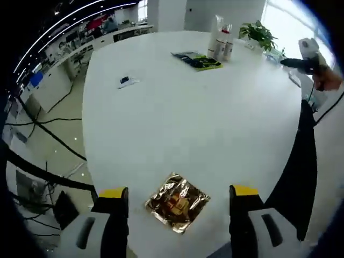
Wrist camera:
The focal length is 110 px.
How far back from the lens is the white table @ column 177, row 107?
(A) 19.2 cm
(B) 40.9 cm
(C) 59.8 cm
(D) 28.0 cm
A
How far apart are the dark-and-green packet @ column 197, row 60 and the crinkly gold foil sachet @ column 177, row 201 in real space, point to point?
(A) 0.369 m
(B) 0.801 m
A
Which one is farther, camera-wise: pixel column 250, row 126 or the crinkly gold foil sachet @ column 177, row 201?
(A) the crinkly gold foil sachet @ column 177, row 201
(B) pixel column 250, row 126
B
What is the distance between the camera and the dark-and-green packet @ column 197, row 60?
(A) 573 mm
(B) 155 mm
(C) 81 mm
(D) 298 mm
D
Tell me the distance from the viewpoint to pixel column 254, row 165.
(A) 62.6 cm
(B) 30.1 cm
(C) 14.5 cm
C
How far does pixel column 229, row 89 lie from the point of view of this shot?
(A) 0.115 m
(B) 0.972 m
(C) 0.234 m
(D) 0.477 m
C
